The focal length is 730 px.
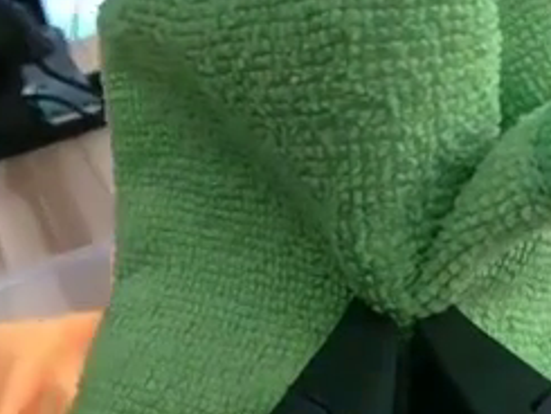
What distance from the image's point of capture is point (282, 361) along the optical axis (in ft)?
0.352

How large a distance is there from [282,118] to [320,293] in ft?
0.087

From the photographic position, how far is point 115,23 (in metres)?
0.114

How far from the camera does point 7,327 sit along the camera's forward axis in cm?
39.4

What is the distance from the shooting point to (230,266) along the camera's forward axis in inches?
4.58

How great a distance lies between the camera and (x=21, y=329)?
393 millimetres

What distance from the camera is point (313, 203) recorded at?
0.347 ft

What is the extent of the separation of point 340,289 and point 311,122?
0.025 meters

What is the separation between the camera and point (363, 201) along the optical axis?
10.2 centimetres

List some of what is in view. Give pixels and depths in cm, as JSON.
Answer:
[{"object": "green towel", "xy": [392, 284], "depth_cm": 10.1}]

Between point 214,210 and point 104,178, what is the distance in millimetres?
589

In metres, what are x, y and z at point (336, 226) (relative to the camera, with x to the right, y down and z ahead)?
(0.009, 0.003, 0.104)

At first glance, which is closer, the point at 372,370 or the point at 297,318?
the point at 372,370

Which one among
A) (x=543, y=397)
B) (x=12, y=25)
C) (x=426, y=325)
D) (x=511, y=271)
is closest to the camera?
(x=543, y=397)

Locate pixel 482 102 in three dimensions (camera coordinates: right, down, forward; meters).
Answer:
(0.030, -0.015, 0.104)

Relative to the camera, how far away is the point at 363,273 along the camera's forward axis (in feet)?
0.336

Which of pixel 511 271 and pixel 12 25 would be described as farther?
pixel 12 25

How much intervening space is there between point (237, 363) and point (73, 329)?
0.308m
